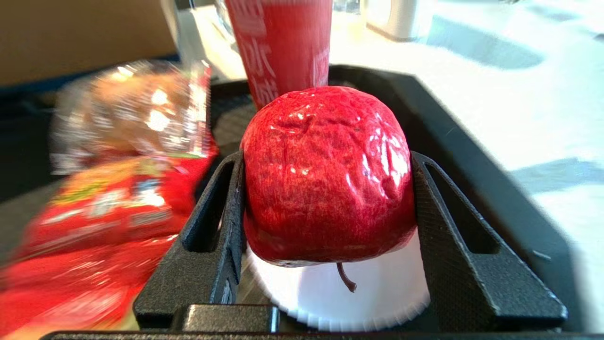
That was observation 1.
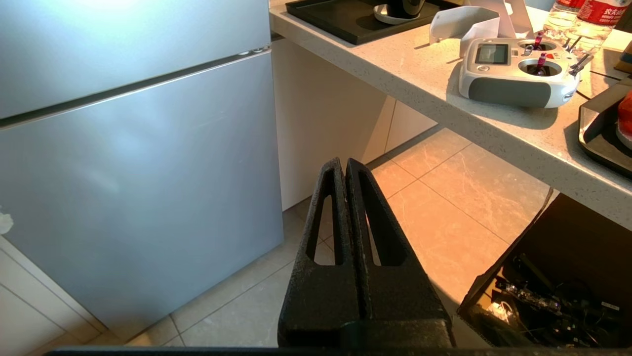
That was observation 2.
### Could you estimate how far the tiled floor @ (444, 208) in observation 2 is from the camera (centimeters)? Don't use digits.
one hundred forty-one centimetres

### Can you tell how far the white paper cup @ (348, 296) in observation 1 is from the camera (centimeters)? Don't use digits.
sixteen centimetres

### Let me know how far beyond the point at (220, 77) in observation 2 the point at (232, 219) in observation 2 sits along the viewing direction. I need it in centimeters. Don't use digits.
twenty-eight centimetres

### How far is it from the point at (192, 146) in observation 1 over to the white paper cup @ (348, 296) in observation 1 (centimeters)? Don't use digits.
fourteen centimetres

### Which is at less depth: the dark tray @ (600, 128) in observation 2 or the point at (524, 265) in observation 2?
the dark tray @ (600, 128) in observation 2

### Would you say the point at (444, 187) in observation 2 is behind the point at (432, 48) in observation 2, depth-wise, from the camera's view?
yes

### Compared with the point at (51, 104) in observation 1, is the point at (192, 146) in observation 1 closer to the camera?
yes

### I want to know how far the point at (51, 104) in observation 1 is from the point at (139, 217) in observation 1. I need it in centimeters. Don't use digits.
twenty-five centimetres

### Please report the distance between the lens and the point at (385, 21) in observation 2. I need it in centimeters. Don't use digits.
seventy centimetres

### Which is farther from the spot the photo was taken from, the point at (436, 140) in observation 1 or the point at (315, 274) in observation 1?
the point at (436, 140) in observation 1

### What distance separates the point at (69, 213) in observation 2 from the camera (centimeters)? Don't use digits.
sixty-five centimetres

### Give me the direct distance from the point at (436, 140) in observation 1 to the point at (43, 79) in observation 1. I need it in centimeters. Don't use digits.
thirty-seven centimetres

